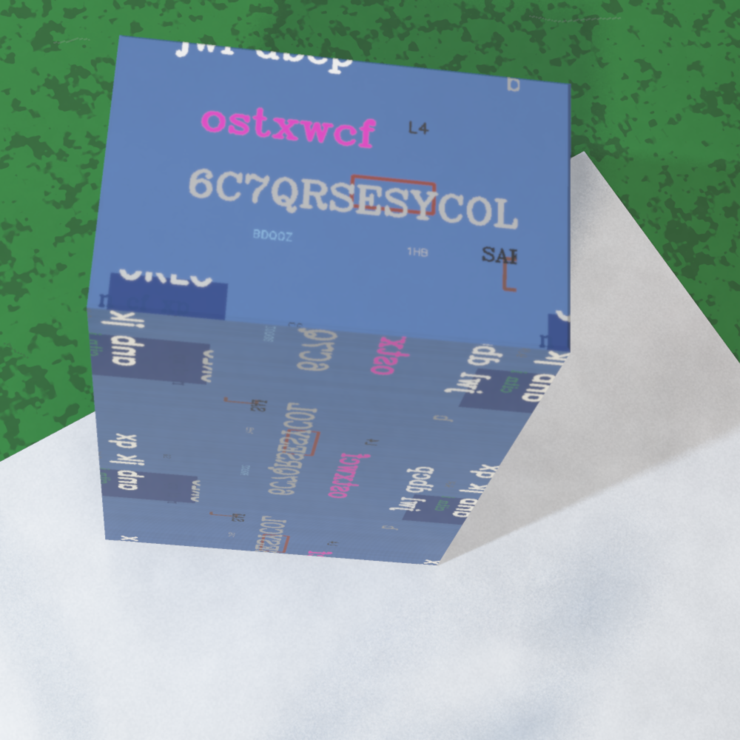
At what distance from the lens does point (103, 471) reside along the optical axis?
0.41 metres

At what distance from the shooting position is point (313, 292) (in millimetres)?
322

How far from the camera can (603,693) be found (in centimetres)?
46.7

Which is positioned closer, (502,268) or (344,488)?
(502,268)

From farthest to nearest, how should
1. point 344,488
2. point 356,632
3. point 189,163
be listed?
point 356,632, point 344,488, point 189,163

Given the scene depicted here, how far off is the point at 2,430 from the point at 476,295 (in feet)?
0.64

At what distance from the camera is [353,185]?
33.2cm

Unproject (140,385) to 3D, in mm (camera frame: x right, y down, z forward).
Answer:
(-49, 3, 353)

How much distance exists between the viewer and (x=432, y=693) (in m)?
0.46

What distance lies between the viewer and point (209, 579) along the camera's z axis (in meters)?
0.47

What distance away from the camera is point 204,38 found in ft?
1.74

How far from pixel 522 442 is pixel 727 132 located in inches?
5.15

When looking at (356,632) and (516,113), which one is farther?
(356,632)

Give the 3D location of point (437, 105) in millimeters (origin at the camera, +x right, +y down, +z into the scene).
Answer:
(14, -54, 341)

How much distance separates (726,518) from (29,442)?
20.4cm

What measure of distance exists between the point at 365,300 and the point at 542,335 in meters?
0.04

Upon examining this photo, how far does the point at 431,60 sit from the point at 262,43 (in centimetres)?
5.4

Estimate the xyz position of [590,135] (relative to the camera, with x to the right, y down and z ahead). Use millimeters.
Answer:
(71, -75, 534)

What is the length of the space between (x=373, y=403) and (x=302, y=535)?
104mm

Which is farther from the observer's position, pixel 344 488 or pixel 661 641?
pixel 661 641

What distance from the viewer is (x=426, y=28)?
54.1 cm

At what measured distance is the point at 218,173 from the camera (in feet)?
1.08

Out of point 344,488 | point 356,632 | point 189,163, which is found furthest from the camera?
point 356,632
